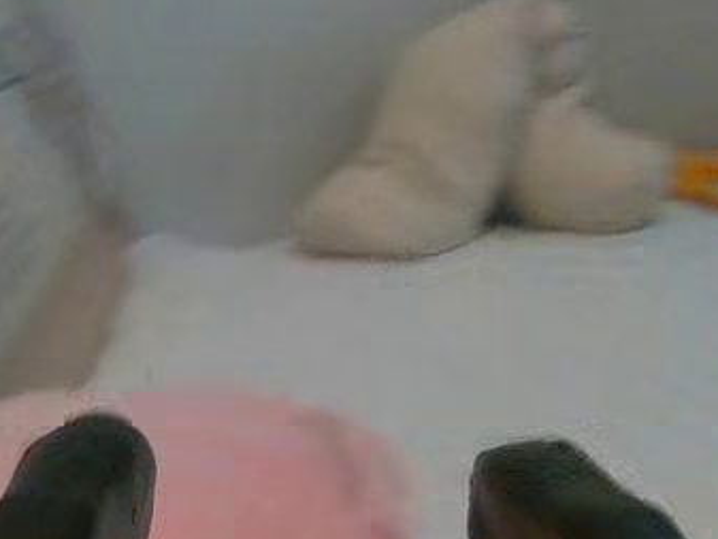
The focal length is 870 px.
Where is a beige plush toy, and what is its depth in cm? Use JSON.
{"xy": [482, 116], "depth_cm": 101.5}
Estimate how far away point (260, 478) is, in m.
0.309
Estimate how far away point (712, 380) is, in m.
0.642
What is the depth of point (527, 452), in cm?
10.0
